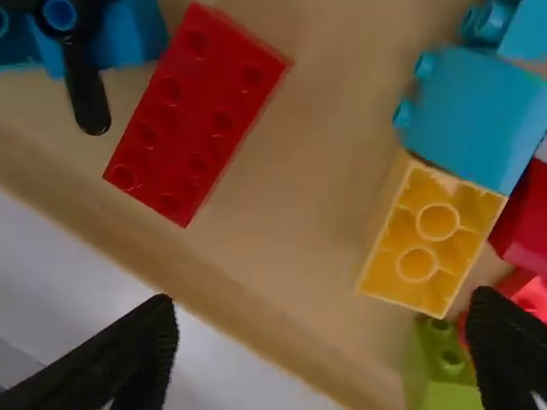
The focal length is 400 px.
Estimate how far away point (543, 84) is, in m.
0.104
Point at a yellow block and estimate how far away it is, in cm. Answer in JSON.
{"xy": [434, 234], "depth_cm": 13.0}
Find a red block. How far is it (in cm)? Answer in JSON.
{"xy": [197, 114], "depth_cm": 12.3}
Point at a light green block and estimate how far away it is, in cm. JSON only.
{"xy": [440, 364], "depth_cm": 14.7}
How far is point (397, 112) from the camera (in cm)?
13.4
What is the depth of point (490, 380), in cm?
8.1
